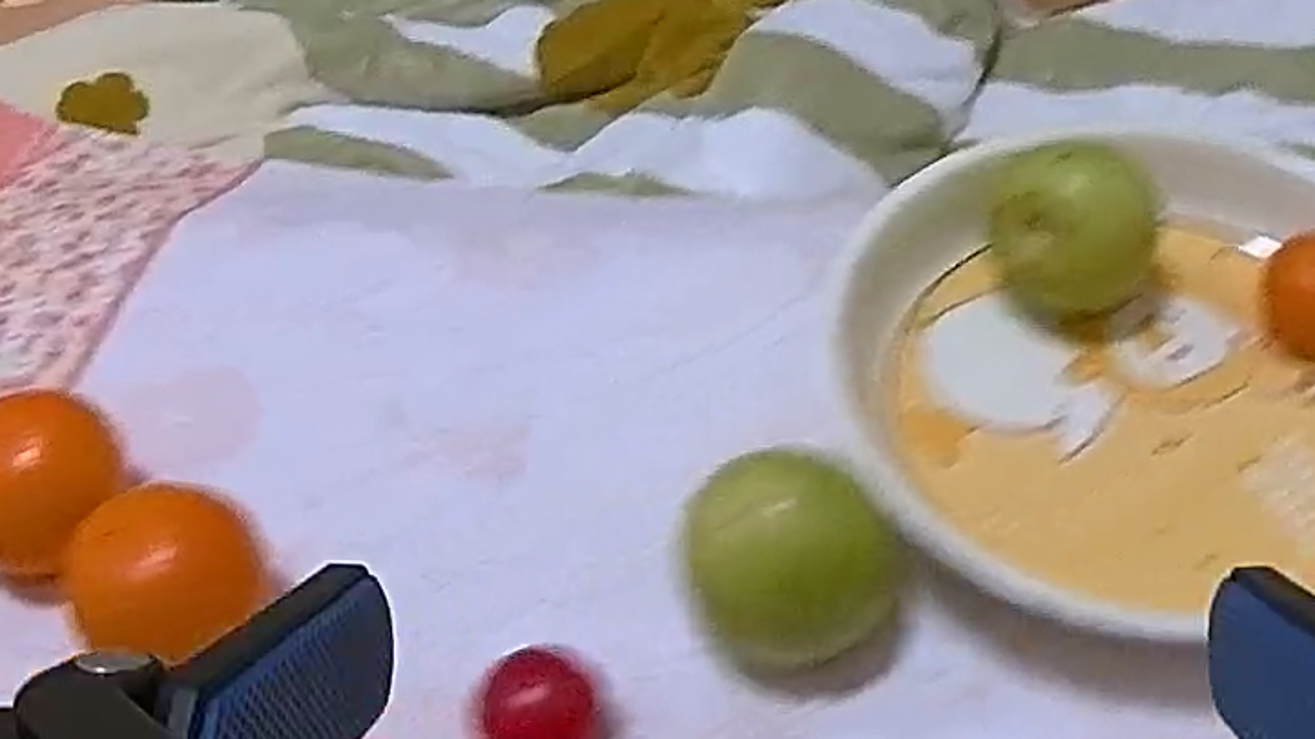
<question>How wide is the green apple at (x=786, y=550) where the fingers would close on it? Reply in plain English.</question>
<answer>Something like 49 mm.</answer>
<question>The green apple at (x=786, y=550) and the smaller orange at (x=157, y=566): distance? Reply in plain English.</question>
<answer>That's roughly 160 mm.</answer>
